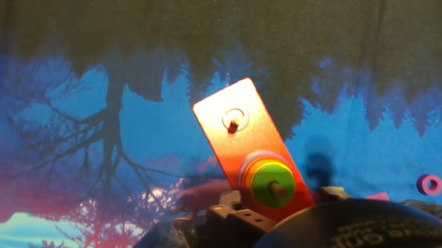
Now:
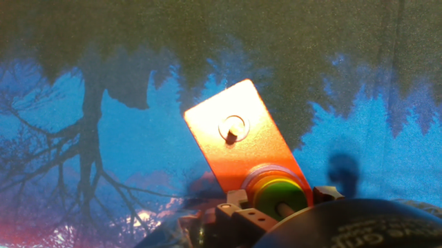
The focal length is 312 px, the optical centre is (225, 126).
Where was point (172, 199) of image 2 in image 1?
[181, 179]
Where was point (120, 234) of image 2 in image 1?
[136, 208]
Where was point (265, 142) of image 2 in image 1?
[261, 132]
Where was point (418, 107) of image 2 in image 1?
[392, 105]
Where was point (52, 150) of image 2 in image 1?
[79, 135]
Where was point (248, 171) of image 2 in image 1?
[247, 156]
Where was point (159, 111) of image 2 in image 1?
[172, 103]
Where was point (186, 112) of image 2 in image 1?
[194, 105]
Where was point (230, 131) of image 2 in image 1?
[232, 122]
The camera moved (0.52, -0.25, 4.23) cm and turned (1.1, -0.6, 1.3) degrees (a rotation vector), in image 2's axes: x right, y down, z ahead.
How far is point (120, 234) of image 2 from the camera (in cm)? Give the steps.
Match in image 1: (136, 208)
Lens distortion: small
Without the rotation = (136, 208) rotated by (-1.1, 0.6, -1.3) degrees = (141, 216)
Disparity in x = 141 - 120 = 21 px
Pixels from centre = 141 - 225 = -84 px
Depth = (focal length * move right - pixels from centre * move ahead) / disparity = (312 * 0.52 - (-84) * 4.23) / 21 = (162.24 - (-355.32)) / 21 = 517.56 / 21 = 24.6 cm
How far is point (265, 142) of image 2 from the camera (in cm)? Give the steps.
Match in image 1: (261, 132)
Lens distortion: small
Without the rotation = (261, 132) rotated by (-1.1, 0.6, -1.3) degrees = (265, 137)
Disparity in y = 137 - 142 = -5 px, too small to triangulate
Depth: about 23.4 cm
